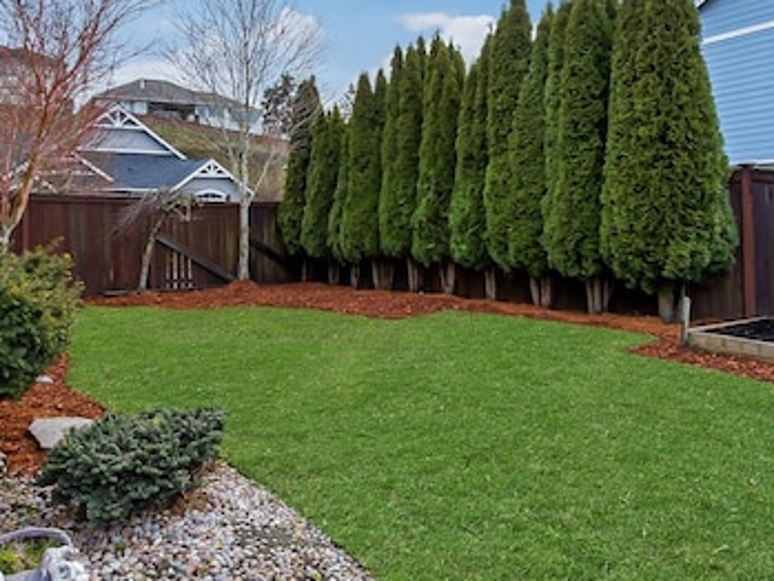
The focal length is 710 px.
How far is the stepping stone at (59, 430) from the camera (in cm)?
385.0
